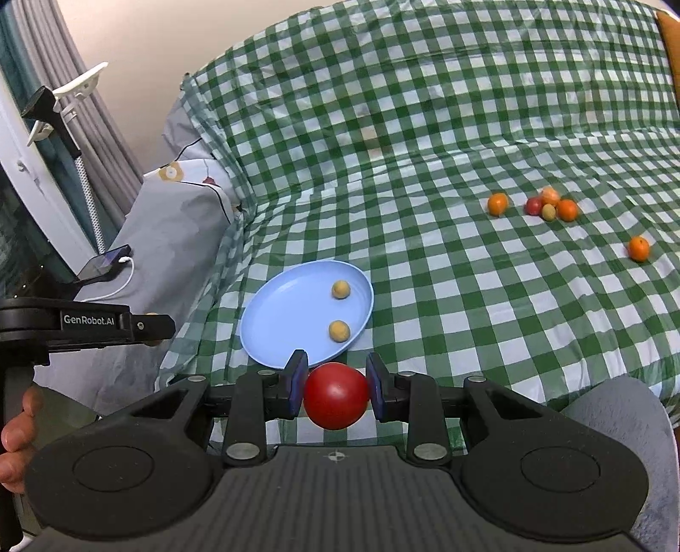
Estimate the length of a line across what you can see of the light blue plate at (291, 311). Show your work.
Real span ≈ 19.5 cm
Opposite edges: (241, 341), (372, 289)
Span in pixels = √((372 − 241)² + (341 − 289)²) = 141 px
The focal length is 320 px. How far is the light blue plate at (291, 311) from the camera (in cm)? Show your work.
Distance from the camera = focal length × real span ÷ span in pixels = 320 × 19.5 ÷ 141 = 44.3 cm
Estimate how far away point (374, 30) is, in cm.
54.2
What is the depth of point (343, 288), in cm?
44.6
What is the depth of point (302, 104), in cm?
65.6
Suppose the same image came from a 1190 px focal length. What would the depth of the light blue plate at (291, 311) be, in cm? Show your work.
Distance from the camera = focal length × real span ÷ span in pixels = 1190 × 19.5 ÷ 141 = 164.6 cm
